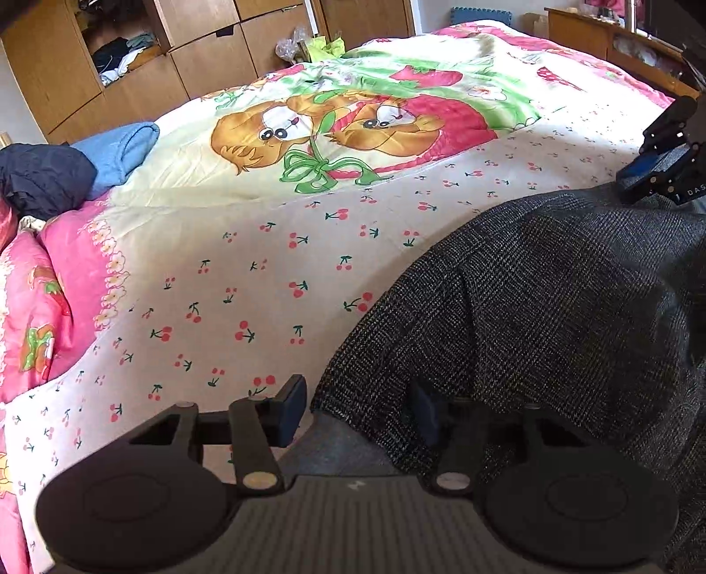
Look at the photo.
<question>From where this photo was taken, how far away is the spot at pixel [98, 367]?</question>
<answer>20.1 cm</answer>
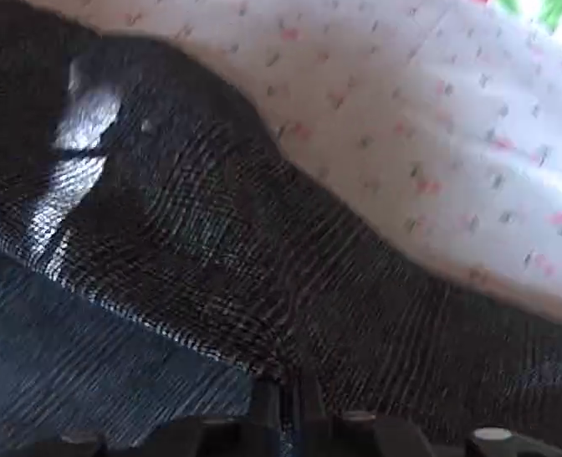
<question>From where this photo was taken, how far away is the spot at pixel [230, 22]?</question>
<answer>39.2 cm</answer>
